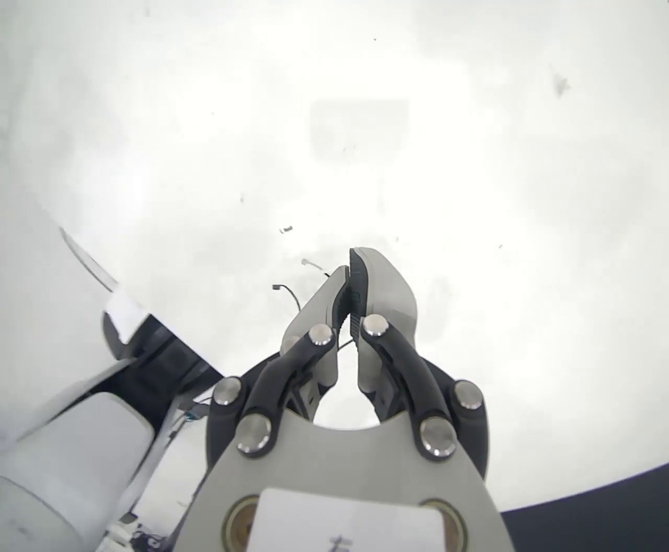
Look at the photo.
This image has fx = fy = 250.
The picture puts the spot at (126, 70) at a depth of seven inches.
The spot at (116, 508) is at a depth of fourteen inches.
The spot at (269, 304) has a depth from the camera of nine inches.
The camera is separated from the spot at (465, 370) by nine inches.
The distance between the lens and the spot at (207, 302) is ten inches.
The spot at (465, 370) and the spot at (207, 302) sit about ten inches from each other.
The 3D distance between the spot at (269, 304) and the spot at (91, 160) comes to eight inches.
